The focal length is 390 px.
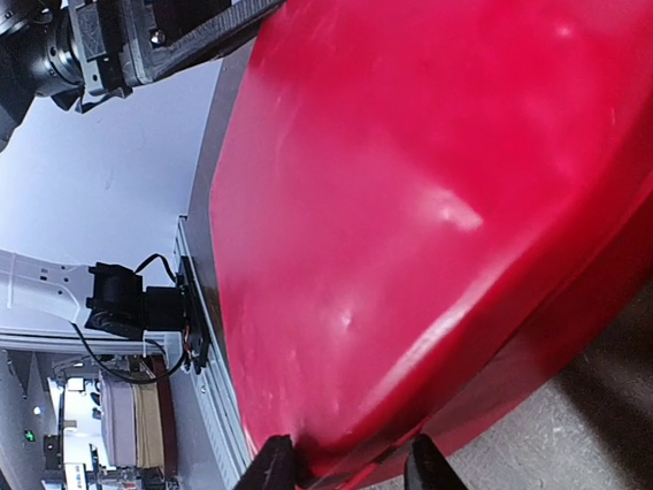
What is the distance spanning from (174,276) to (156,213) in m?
0.128

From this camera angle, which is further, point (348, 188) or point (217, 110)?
point (217, 110)

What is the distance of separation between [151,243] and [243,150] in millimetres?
599

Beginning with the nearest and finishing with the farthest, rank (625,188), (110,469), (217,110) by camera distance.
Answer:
(625,188)
(217,110)
(110,469)

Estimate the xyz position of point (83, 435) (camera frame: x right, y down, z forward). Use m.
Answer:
(-2.248, 1.734, 2.811)

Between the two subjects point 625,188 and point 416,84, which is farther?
point 416,84

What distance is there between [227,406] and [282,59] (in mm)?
352

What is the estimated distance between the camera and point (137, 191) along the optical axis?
61.5 cm

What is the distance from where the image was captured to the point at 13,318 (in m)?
0.590

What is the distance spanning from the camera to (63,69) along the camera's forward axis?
181 mm

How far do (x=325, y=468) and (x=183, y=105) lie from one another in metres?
0.594

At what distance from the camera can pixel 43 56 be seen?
0.177 meters

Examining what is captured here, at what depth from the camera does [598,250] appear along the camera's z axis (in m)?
0.050

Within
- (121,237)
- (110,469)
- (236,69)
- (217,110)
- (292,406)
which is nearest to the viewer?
(292,406)

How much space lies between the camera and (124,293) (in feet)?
1.481

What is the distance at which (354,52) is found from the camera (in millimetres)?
92

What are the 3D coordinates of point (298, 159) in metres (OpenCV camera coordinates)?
(-0.008, -0.025, 0.111)

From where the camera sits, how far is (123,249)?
66.4 cm

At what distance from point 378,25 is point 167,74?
4.69 inches

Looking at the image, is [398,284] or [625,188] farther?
[398,284]

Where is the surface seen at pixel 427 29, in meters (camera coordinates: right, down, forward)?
(0.020, -0.044, 0.069)

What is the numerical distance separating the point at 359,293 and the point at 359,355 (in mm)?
12

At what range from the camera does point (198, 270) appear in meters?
0.516
